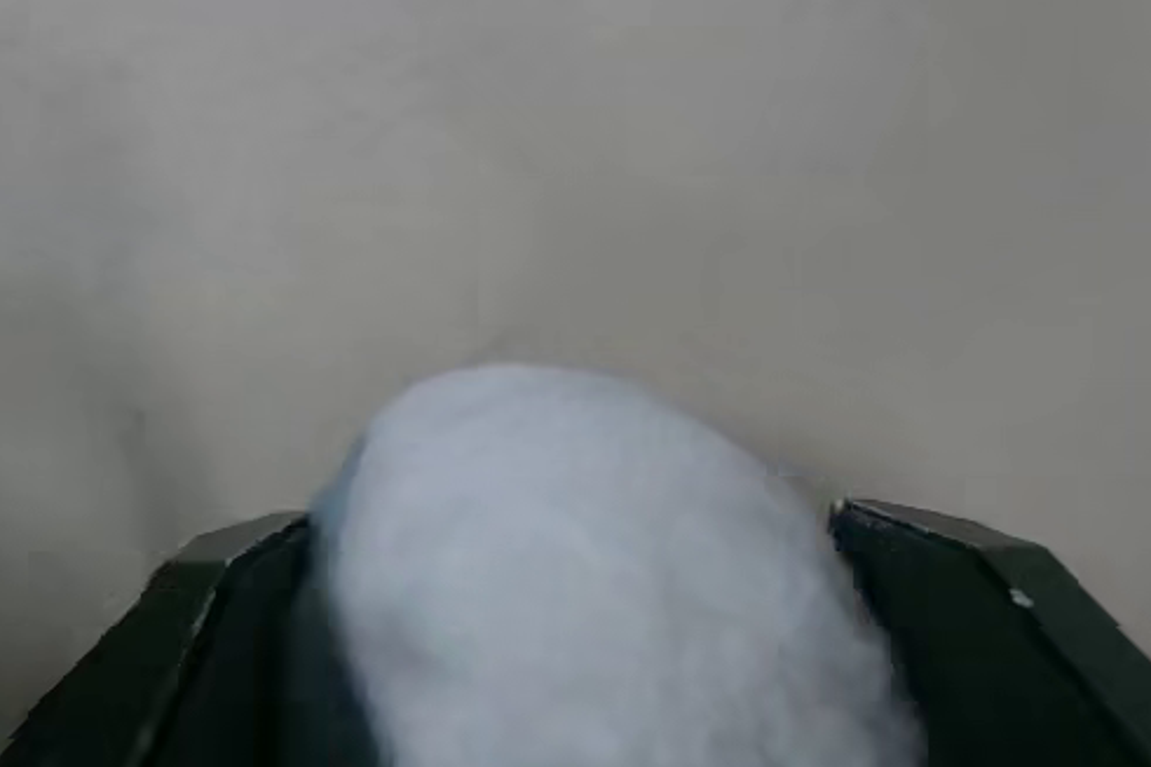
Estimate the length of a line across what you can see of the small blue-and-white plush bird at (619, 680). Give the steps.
True size: about 5.3 cm
Edge pixels: (290, 685), (893, 677)
Size in the image = sqrt((893 - 290)^2 + (685 - 677)^2) = 603 px
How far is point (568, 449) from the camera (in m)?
0.084
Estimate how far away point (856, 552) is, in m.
0.091
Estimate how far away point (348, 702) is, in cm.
7.8
